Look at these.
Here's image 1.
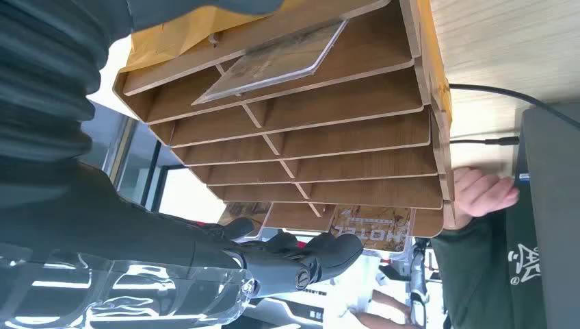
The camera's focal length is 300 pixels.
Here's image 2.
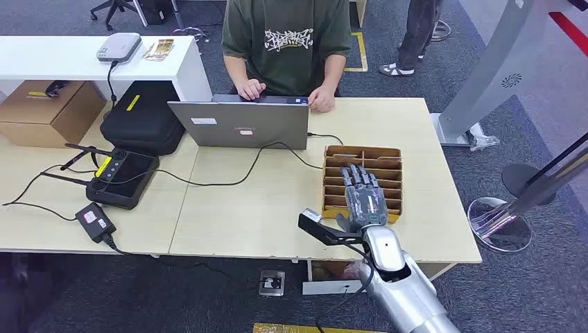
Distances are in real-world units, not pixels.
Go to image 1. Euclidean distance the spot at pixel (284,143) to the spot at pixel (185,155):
10.2 cm
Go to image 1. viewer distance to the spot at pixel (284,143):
20.7 cm
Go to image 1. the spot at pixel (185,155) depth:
25.9 cm
